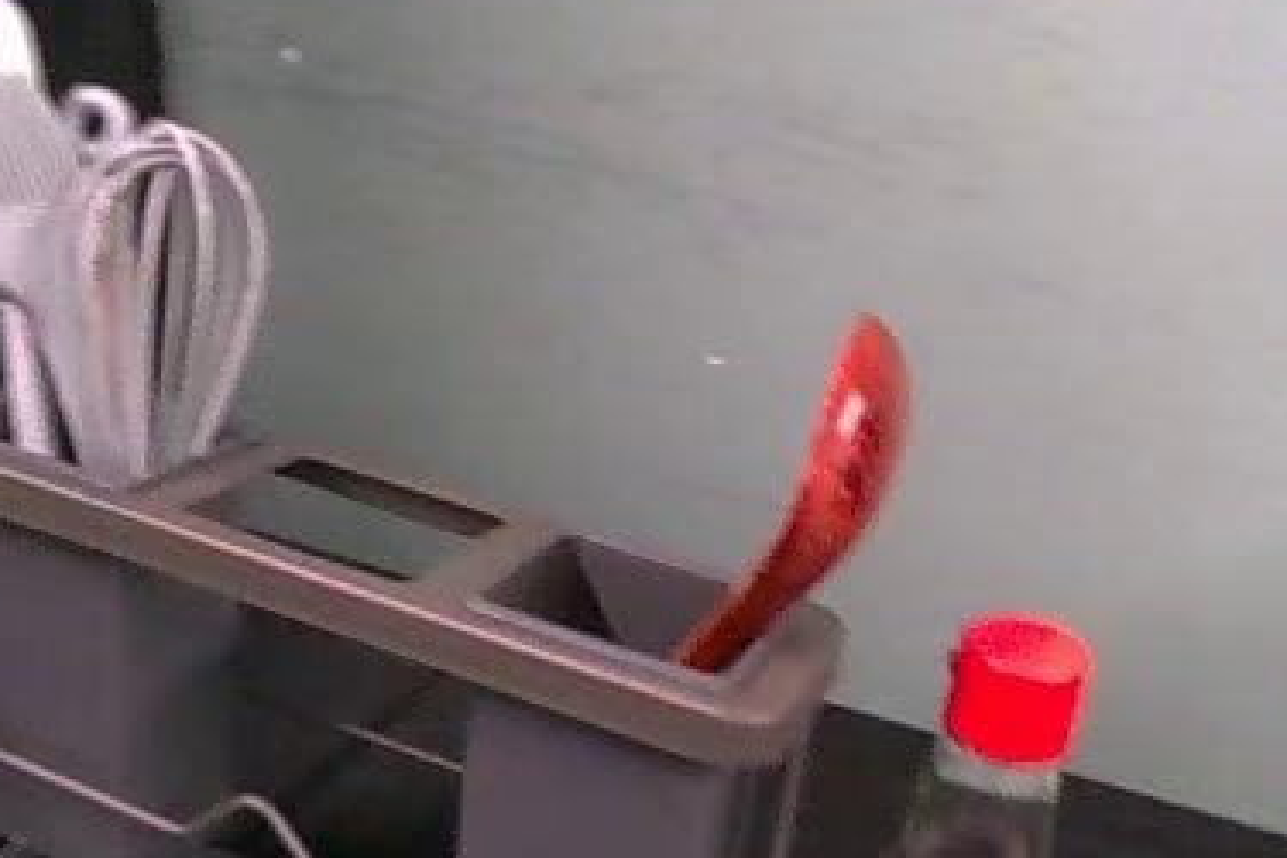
breadth of the red cap at pixel (1024, 670) ... 0.028 metres
camera depth of the red cap at pixel (1024, 670) ... 0.279 metres
